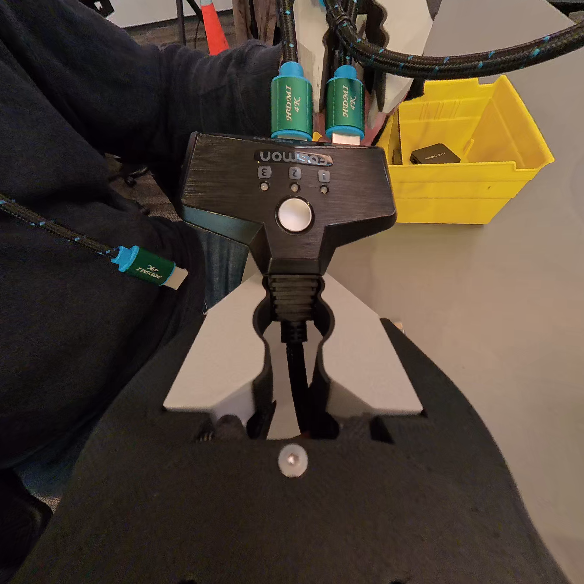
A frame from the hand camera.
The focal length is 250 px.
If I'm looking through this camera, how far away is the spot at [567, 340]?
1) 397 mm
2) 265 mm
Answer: 2
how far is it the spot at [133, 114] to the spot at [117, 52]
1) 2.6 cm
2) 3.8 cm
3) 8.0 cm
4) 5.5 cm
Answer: 4
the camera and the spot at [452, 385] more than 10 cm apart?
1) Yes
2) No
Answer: 2
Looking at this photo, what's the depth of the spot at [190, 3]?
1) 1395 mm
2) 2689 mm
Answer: 2
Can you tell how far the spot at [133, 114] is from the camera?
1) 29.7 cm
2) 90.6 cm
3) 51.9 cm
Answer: 1
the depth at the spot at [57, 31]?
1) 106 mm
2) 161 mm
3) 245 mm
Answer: 3
